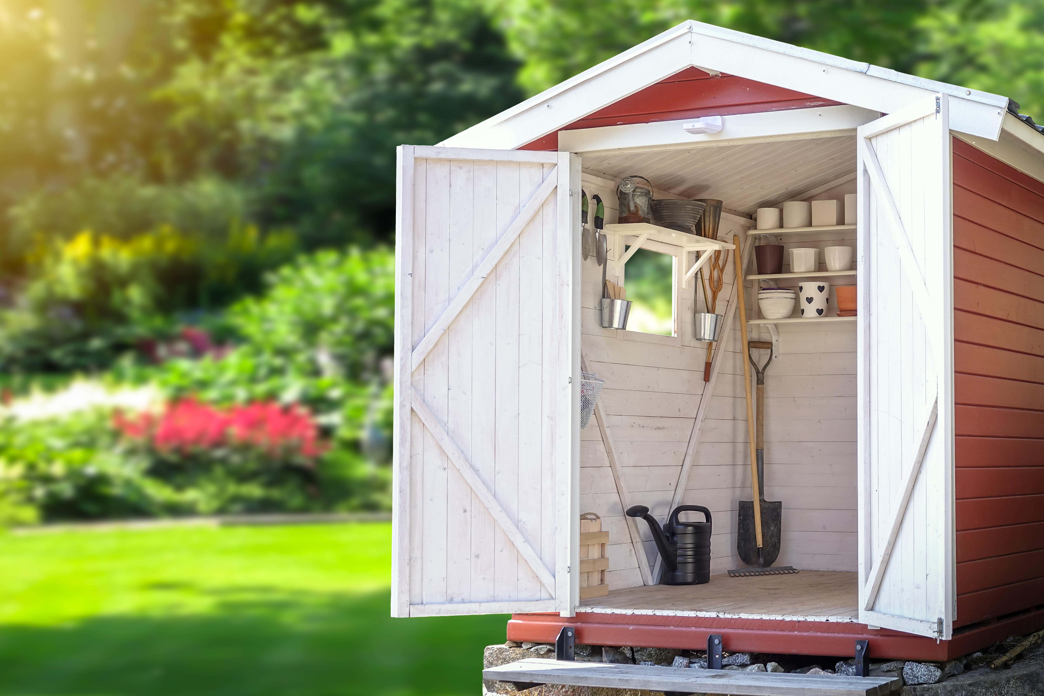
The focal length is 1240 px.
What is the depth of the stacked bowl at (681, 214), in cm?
678.9
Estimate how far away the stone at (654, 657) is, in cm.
549.6
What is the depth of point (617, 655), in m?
5.543
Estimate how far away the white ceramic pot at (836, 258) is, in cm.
742.2
